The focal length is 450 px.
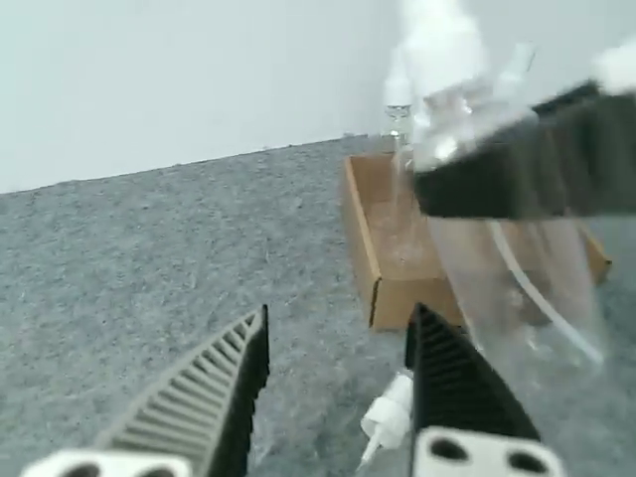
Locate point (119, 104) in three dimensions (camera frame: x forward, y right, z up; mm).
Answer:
(409, -179, 124)

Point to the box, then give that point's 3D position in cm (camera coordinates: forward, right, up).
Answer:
[362,238], at (28.0, 2.8, 0.1)

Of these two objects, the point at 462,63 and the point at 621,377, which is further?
the point at 621,377

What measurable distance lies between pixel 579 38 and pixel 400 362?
0.44 meters

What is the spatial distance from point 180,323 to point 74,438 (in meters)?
0.08

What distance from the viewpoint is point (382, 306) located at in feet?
0.86

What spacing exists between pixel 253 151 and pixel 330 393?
27.8cm

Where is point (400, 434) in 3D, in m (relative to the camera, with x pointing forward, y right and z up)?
(0.223, 0.042, -0.096)

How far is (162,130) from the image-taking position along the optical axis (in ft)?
1.40

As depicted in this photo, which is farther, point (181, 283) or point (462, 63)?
point (181, 283)

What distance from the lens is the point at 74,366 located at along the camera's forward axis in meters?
0.26

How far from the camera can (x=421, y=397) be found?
8.7cm

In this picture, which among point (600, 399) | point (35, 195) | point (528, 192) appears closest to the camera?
point (528, 192)

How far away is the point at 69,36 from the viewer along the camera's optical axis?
37.1cm

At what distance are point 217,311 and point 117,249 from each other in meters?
0.10

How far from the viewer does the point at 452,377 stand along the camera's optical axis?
0.09m

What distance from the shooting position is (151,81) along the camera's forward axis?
40.5 centimetres

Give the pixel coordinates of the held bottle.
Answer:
(496, 277)

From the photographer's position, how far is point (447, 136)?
12.9 centimetres
